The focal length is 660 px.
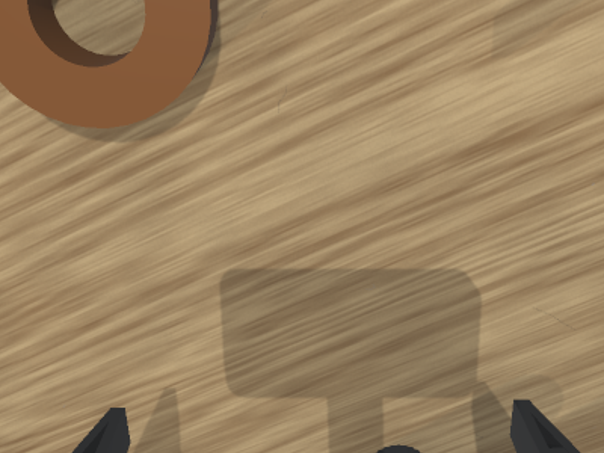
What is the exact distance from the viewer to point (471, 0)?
19.5 cm

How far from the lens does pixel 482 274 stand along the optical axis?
9.20 inches

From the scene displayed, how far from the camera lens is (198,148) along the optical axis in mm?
214

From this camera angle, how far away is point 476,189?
22.1 cm

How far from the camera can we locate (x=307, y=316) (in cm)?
24.1

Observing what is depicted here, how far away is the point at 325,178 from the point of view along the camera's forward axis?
21.9cm

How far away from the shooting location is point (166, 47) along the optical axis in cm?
18.2
